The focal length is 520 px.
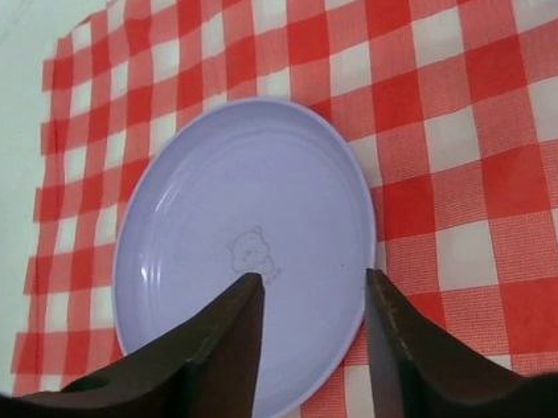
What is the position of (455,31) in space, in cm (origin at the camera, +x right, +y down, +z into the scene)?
(9.9, -10.0, 28.6)

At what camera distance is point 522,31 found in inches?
10.30

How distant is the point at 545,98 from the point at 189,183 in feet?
0.759

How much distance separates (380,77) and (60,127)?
0.327 metres

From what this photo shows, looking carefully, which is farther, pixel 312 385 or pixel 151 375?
pixel 312 385

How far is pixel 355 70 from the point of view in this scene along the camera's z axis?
1.048 ft

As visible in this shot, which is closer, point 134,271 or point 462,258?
point 462,258

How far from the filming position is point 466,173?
26.2 cm

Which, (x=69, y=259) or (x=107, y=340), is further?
(x=69, y=259)

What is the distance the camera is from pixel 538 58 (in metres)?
0.253

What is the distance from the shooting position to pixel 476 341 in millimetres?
243

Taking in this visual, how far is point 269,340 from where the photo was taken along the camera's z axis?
1.008ft

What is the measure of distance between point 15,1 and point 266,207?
49.4 centimetres

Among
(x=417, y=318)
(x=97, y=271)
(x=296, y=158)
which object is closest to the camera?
(x=417, y=318)

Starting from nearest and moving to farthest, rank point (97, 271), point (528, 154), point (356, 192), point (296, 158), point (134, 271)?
1. point (528, 154)
2. point (356, 192)
3. point (296, 158)
4. point (134, 271)
5. point (97, 271)

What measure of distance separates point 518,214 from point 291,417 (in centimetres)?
16.4

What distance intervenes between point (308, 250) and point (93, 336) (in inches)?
7.88

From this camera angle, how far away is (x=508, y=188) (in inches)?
9.74

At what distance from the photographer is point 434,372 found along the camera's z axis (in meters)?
0.074

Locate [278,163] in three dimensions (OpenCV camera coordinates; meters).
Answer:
(0.000, -0.029, 0.331)

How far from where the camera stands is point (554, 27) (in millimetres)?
252

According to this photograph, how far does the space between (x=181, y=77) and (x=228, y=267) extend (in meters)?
0.166

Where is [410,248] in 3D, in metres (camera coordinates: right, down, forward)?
(0.070, 0.021, 0.271)
